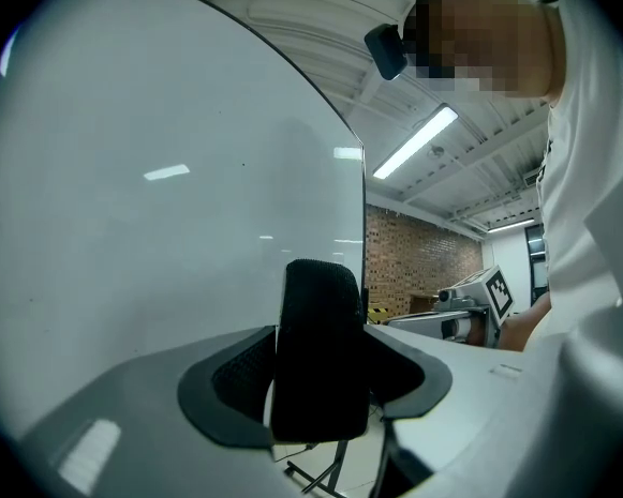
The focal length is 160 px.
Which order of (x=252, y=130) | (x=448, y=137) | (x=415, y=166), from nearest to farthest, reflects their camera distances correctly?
(x=252, y=130), (x=448, y=137), (x=415, y=166)

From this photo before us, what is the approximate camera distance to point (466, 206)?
2663 millimetres

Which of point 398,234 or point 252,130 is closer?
point 252,130

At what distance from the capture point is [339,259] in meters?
0.388

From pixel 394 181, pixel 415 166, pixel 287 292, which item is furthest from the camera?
pixel 394 181

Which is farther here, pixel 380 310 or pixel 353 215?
pixel 380 310

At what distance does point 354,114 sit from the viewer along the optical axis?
146.7 centimetres

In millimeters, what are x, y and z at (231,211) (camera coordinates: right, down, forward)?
(-106, -49, 199)

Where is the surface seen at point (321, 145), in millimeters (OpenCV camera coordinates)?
(23, -264, 368)

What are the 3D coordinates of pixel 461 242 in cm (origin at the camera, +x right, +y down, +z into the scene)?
(392.1, -18.0, 327.0)

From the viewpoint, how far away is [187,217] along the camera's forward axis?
158 mm

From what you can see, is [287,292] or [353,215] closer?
[287,292]

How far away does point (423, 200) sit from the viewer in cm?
289.7

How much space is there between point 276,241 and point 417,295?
1807 mm

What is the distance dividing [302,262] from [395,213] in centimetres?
320.0

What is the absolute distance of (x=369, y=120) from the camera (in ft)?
4.976

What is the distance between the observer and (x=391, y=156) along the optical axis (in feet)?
5.020

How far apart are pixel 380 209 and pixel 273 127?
9.314ft

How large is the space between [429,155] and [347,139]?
5.407 ft

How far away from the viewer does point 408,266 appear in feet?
8.745

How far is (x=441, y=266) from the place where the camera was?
290.9 cm

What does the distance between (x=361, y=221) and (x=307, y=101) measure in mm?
395

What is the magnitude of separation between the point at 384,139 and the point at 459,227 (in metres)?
3.443
